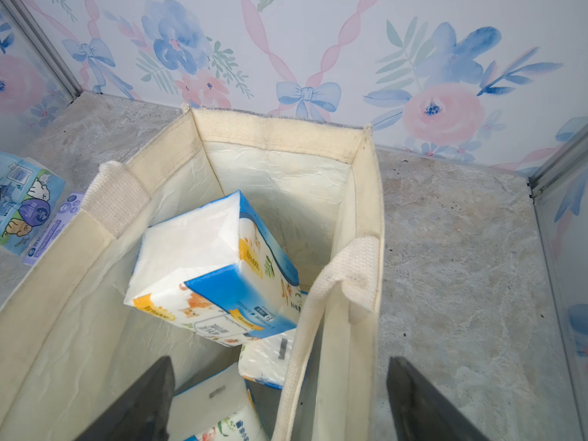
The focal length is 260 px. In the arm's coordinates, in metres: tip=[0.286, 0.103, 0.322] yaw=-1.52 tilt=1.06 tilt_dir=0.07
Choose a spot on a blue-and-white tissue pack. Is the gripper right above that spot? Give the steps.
Blue-and-white tissue pack: at (214, 279)
Going straight down, the gripper lands at: (289, 380)
Offset right in the picture ≈ -0.049 m
Offset up in the picture ≈ 0.055 m
Picture right, in the arm's axes = (cos(yaw), sin(yaw)) = (cos(-1.52), sin(-1.52)) = (0.051, -0.999)
Picture up, in the arm's axes = (-sin(yaw), cos(yaw)) = (0.999, 0.051)
Move = offset right × picture right + offset up × picture up = -0.049 × (0.051, -0.999) + 0.055 × (0.999, 0.051) = (0.052, 0.052) m
Goal = tip + move = (0.286, 0.103) + (0.052, 0.052) = (0.338, 0.155) m
Distance to move = √(0.052² + 0.052²) = 0.074 m
Lined up (within 0.02 m)? 0.074 ≥ 0.02, so no
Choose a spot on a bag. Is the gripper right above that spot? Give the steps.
Bag: at (65, 347)
Going straight down, the gripper lands at: (289, 380)
Offset right in the picture ≈ -0.140 m
Offset up in the picture ≈ 0.018 m
Picture right, in the arm's axes = (cos(yaw), sin(yaw)) = (cos(-1.52), sin(-1.52)) = (0.051, -0.999)
Picture up, in the arm's axes = (-sin(yaw), cos(yaw)) = (0.999, 0.051)
Move = offset right × picture right + offset up × picture up = -0.140 × (0.051, -0.999) + 0.018 × (0.999, 0.051) = (0.011, 0.141) m
Goal = tip + move = (0.286, 0.103) + (0.011, 0.141) = (0.297, 0.244) m
Distance to move = √(0.011² + 0.141²) = 0.141 m
Lined up (within 0.02 m)? 0.141 ≥ 0.02, so no
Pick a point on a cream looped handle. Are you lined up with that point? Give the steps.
Cream looped handle: at (352, 269)
Going straight down, the gripper lands at: (289, 380)
Offset right in the picture ≈ 0.035 m
Offset up in the picture ≈ 0.050 m
Picture right, in the arm's axes = (cos(yaw), sin(yaw)) = (cos(-1.52), sin(-1.52)) = (0.051, -0.999)
Picture up, in the arm's axes = (-sin(yaw), cos(yaw)) = (0.999, 0.051)
Move = offset right × picture right + offset up × picture up = 0.035 × (0.051, -0.999) + 0.050 × (0.999, 0.051) = (0.052, -0.032) m
Goal = tip + move = (0.286, 0.103) + (0.052, -0.032) = (0.338, 0.071) m
Distance to move = √(0.052² + (-0.032)²) = 0.061 m
Lined up (within 0.02 m)? 0.061 ≥ 0.02, so no
